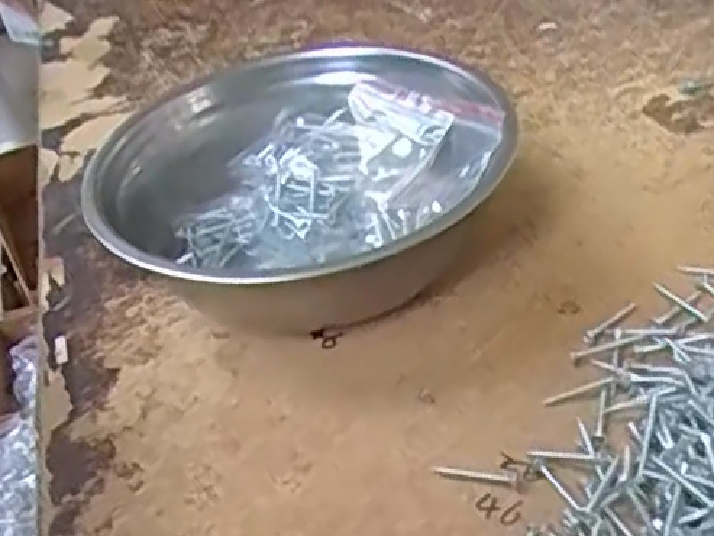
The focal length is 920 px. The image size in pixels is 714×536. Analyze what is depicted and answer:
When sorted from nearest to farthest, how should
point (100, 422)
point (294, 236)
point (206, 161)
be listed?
1. point (100, 422)
2. point (294, 236)
3. point (206, 161)

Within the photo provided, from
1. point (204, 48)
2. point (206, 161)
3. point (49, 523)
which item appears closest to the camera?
point (49, 523)

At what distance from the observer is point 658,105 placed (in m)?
0.55

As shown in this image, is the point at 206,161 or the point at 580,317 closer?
the point at 580,317

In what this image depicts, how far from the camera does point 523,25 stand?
2.184ft

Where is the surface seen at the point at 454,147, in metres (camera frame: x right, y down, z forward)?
(0.051, -0.063, 0.482)

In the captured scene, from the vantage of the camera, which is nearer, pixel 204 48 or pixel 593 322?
pixel 593 322

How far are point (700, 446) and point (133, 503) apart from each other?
21.7 centimetres

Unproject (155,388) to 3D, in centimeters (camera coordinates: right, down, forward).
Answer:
(-9.1, 5.5, 41.8)

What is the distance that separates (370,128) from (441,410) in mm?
174

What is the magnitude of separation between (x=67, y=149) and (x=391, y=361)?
0.31 meters

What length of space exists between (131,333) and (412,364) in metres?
0.14

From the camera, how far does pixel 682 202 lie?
1.563 feet

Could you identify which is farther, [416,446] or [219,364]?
[219,364]

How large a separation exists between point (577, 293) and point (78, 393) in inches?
9.21

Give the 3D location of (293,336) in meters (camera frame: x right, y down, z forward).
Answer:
(-0.030, 0.032, 0.430)

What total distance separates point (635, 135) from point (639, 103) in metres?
0.04

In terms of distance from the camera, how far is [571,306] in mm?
426

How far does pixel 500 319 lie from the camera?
0.43 m

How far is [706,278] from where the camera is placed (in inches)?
16.57

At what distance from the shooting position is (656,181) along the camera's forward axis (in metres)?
0.49

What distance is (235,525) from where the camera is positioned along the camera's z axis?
0.35 meters

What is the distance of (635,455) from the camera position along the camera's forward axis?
0.35m
